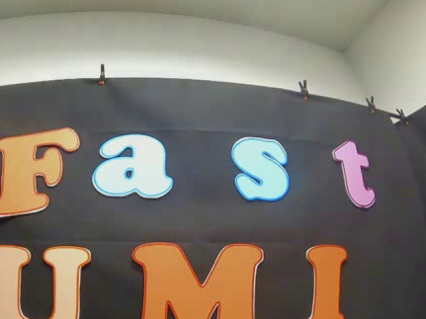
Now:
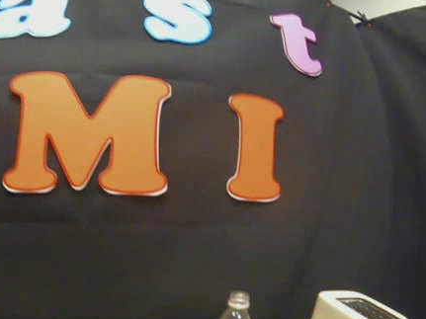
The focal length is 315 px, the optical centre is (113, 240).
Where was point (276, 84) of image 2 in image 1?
[340, 225]
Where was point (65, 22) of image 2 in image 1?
[168, 181]
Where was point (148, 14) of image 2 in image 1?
[238, 170]
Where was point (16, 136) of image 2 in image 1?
[141, 302]
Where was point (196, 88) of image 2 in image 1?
[281, 247]
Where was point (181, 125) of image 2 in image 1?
[269, 281]
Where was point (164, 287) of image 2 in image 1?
out of view
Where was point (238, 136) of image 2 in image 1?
[313, 284]
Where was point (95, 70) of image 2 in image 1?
[201, 238]
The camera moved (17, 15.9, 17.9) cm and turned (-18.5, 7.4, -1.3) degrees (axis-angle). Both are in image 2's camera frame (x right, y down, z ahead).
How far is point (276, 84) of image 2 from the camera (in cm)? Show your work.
In image 1: (340, 225)
Lens distortion: too large to triangulate
Depth by eye ≈ 62.0 cm
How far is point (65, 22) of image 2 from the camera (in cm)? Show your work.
In image 1: (168, 181)
Lens distortion: too large to triangulate
Depth by eye ≈ 56.2 cm
